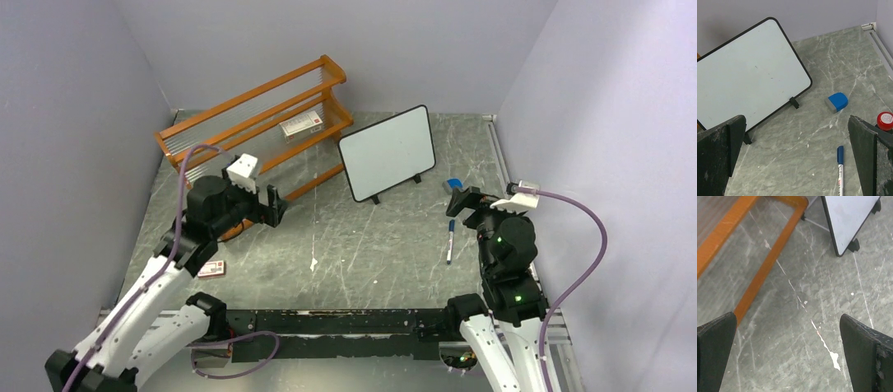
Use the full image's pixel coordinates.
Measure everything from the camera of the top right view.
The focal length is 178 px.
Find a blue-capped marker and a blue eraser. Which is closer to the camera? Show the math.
Blue-capped marker: pixel (840, 172), depth ≈ 37.4 cm
Blue eraser: pixel (836, 102), depth ≈ 46.0 cm
Comparison: 37.4 < 46.0
Closer: blue-capped marker
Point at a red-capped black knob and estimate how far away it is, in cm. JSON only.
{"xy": [885, 120], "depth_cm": 34.8}
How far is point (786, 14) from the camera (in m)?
0.605
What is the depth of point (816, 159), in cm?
40.7
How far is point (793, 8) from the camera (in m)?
0.592
